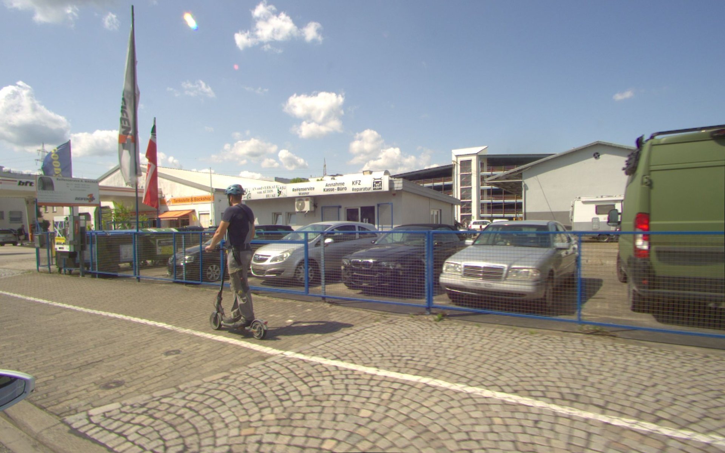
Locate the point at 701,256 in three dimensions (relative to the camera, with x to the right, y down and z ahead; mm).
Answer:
(4384, 283, 4807)

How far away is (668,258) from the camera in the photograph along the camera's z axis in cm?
500

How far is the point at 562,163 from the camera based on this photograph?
98.4ft

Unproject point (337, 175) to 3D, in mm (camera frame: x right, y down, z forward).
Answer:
(-1425, -3066, 20547)

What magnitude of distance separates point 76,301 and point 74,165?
1709cm

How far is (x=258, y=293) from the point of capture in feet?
15.9

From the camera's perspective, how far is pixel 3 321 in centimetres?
594

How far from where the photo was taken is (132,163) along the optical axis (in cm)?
955

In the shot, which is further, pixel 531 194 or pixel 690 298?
pixel 531 194

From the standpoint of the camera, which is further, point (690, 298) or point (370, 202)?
point (370, 202)

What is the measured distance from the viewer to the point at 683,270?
457 cm

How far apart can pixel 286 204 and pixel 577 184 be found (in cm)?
2353

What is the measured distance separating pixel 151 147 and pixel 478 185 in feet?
227

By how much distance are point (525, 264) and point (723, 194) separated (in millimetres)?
2451

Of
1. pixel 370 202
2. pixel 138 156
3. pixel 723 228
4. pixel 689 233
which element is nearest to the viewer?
pixel 689 233

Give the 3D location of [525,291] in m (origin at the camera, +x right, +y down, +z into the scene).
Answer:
(2.40, 0.82, 5.48)

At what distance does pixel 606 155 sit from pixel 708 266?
28.9 meters

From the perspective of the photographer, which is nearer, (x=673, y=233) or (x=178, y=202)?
(x=673, y=233)

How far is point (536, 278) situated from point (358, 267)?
2.86m

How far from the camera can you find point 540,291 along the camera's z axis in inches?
194

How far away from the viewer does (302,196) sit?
17.9 m

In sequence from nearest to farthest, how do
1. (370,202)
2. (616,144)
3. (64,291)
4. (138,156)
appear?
(64,291)
(138,156)
(370,202)
(616,144)

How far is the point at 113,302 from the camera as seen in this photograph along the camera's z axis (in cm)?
728
